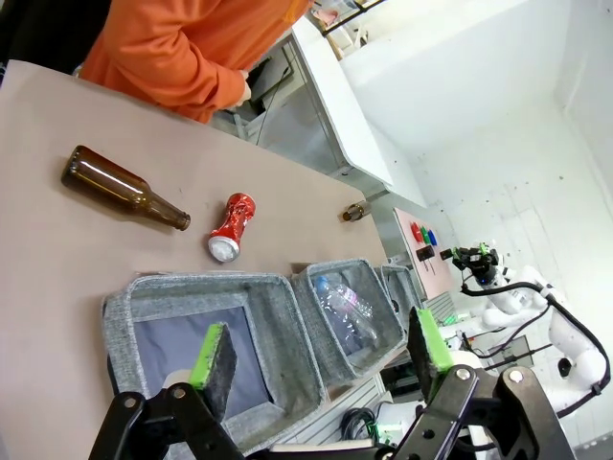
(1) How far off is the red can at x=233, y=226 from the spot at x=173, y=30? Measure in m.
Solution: about 0.320m
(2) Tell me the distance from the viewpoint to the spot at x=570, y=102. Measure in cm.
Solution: about 261.8cm
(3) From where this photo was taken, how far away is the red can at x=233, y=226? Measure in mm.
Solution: about 550mm
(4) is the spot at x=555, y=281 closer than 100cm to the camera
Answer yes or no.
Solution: no
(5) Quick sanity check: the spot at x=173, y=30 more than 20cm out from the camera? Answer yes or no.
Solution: yes
